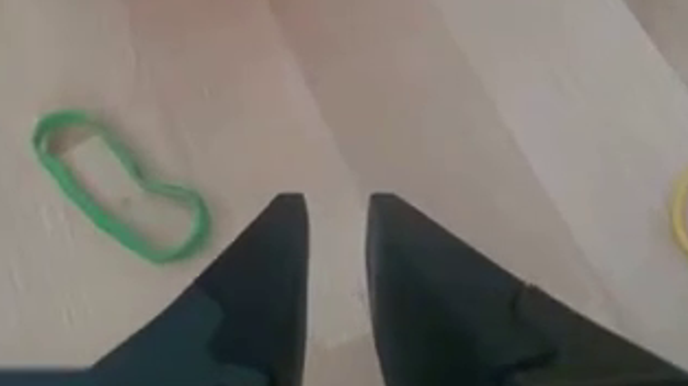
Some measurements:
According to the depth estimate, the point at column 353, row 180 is 8.6 in from the camera.
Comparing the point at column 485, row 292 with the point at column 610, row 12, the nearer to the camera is the point at column 485, row 292.
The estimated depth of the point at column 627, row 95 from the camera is 8.1 in.
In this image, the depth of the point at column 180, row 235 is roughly 8.9 in.
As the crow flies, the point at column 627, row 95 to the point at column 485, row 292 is 5.8 in.
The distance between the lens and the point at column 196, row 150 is 9.2 in.
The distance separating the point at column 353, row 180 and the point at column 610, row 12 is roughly 3.5 in.
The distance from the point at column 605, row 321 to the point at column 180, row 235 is 4.9 in.
